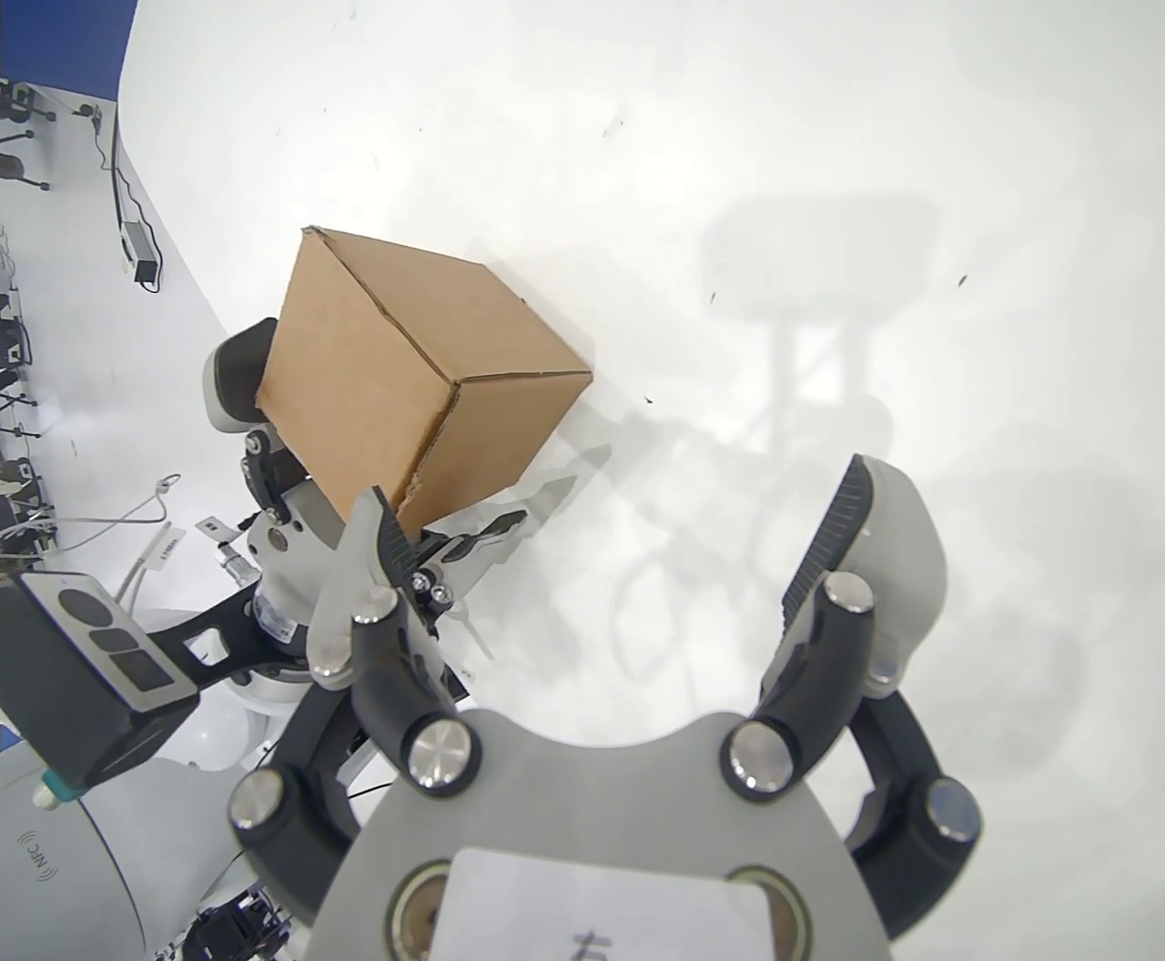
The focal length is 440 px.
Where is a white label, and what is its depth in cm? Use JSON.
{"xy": [503, 905], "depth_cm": 4.1}
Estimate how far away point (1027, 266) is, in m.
0.12
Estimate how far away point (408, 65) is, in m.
0.19
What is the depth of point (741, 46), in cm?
13.7
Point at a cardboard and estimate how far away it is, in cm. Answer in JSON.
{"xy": [410, 375], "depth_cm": 12.3}
